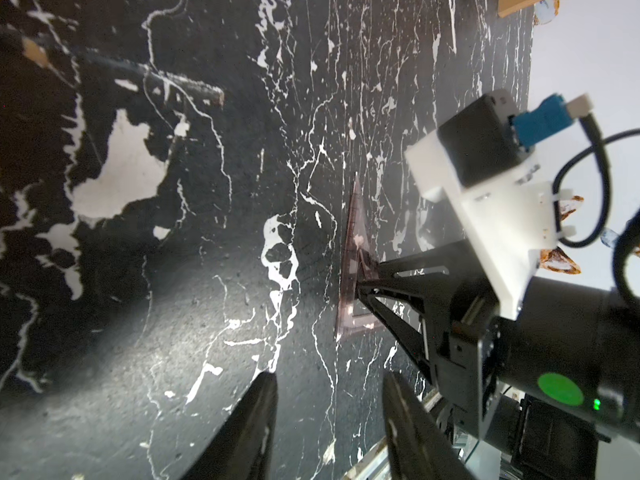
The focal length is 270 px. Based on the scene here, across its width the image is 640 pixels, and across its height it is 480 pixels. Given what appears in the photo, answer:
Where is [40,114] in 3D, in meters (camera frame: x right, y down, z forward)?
(-0.093, -0.039, 0.093)

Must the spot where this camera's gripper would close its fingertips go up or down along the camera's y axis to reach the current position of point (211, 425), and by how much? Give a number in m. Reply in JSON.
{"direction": "down", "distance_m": 0.040}

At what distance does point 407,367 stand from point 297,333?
0.515 ft

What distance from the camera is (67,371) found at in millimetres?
104

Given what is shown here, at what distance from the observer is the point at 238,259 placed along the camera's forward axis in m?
0.14

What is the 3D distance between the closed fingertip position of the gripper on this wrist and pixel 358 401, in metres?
0.15

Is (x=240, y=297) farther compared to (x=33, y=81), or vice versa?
(x=240, y=297)

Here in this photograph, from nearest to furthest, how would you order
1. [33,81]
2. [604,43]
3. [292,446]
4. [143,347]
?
[33,81], [143,347], [292,446], [604,43]

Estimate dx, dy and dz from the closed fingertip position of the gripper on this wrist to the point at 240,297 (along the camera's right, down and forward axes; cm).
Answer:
(-4.7, -2.0, 5.0)

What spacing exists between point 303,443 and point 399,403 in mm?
140

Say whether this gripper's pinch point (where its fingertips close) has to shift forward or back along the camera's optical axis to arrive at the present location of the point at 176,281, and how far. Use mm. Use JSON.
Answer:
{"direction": "forward", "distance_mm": 29}

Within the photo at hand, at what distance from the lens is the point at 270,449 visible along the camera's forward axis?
0.08 metres

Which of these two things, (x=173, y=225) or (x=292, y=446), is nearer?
(x=173, y=225)

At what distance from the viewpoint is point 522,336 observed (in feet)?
0.43

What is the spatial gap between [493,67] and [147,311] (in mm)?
472

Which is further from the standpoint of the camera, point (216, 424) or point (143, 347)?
point (216, 424)

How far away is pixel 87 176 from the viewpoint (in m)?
0.10

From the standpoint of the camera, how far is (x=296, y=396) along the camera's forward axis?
17.8cm

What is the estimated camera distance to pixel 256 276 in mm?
151

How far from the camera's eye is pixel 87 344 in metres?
0.11

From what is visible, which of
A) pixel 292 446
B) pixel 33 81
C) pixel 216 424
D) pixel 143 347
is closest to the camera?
pixel 33 81

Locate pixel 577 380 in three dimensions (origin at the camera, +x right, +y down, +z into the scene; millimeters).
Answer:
(119, 61, 119)

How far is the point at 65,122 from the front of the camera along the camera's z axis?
9.7 cm

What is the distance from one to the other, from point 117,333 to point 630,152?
0.72 meters

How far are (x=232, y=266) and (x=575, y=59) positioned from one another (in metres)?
0.70

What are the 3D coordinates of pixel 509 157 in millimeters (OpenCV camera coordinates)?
(76, -31, 103)

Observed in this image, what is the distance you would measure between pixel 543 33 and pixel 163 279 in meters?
0.75
